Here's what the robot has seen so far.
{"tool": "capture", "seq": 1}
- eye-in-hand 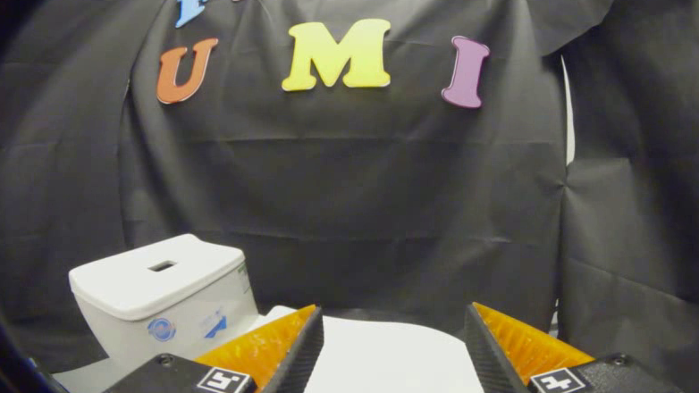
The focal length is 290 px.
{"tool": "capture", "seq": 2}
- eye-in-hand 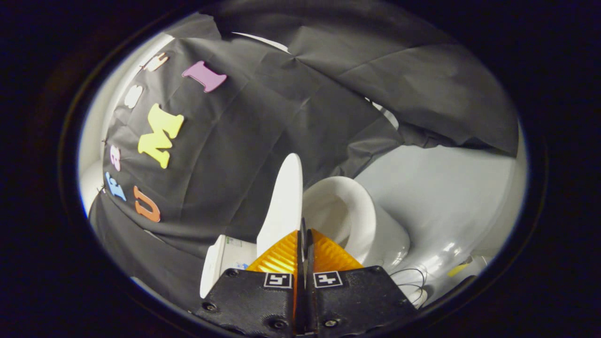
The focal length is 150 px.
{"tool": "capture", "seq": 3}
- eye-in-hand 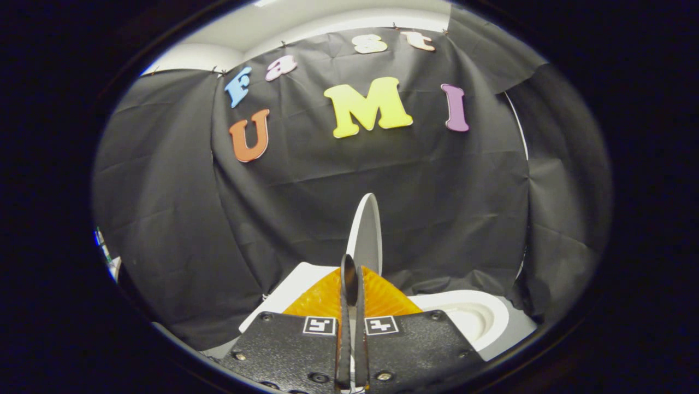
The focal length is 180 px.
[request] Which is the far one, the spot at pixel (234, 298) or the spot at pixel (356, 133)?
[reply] The spot at pixel (234, 298)
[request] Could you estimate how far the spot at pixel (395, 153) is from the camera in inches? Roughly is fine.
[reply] 31 inches
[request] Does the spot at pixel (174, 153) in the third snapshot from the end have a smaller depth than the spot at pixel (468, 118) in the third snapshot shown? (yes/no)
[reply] No
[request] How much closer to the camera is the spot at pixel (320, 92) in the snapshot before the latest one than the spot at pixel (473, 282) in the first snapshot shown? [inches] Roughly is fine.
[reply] 9 inches
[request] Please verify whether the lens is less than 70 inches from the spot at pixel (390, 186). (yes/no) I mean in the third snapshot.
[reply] Yes
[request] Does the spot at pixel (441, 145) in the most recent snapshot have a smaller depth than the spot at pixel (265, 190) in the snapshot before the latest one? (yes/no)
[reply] Yes
